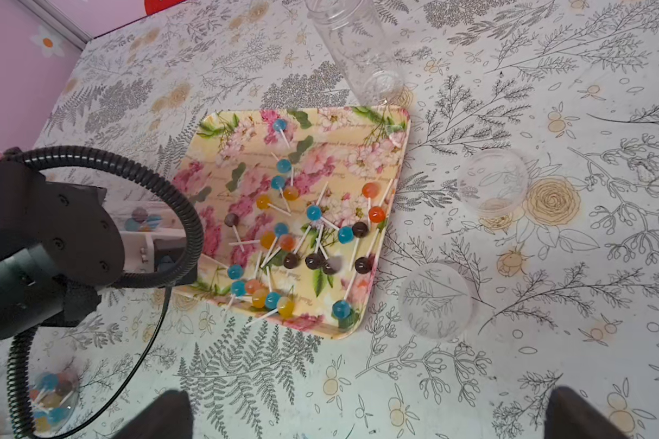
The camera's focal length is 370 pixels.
If you extend the line from the lid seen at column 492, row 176 through the jar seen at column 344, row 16 beyond the jar, does it keep heading left or right horizontally? Answer: left
Suppose the gripper picks items starting from the bottom of the frame and working up. Which of the lid or the jar does it pick second? Answer: the jar
Taking the top-left corner as the origin, which would have the minimum y pixel coordinate, the jar or the lid? Answer: the jar
Imagine a barrier running down the left edge of the frame. Which would be nearer to it sideways, the jar or the lid? Answer: the jar
